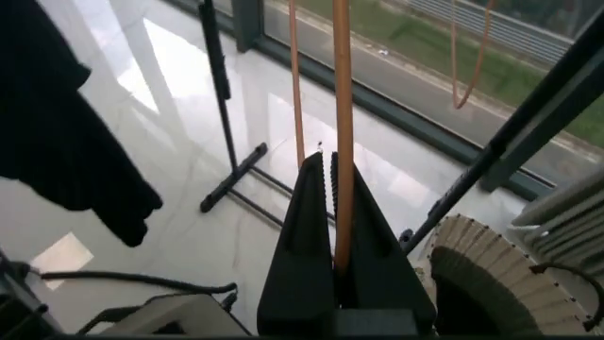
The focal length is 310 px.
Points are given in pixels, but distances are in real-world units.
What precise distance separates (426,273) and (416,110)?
3.468 ft

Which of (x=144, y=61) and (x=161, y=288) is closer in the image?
(x=161, y=288)

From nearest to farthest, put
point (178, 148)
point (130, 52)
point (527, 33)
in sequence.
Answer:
point (527, 33) → point (178, 148) → point (130, 52)

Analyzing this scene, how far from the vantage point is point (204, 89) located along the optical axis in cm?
163.8

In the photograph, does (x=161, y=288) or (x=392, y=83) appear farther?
(x=392, y=83)

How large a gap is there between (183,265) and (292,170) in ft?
1.932

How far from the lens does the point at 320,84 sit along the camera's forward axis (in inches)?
67.26

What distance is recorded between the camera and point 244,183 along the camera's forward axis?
1340 mm

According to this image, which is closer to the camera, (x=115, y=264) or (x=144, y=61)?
(x=115, y=264)

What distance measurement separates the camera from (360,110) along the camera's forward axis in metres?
1.615

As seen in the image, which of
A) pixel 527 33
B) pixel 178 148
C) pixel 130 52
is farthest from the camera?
pixel 130 52

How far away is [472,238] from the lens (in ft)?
2.742

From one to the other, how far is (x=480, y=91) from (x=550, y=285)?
86.2cm

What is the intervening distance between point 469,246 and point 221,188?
3.008 ft

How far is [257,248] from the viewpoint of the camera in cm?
118.9

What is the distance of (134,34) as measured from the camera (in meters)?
1.861

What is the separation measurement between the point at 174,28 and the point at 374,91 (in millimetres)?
1315

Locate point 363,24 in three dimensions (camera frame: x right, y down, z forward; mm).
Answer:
(286, -684, 1423)

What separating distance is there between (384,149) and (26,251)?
153.1 cm

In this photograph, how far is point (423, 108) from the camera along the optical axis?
4.978ft

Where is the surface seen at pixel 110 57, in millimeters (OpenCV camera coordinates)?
(-1105, -654, 1737)

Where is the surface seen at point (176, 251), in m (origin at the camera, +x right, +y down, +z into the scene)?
(-0.480, 0.310, 1.163)

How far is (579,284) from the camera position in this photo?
1.189 meters
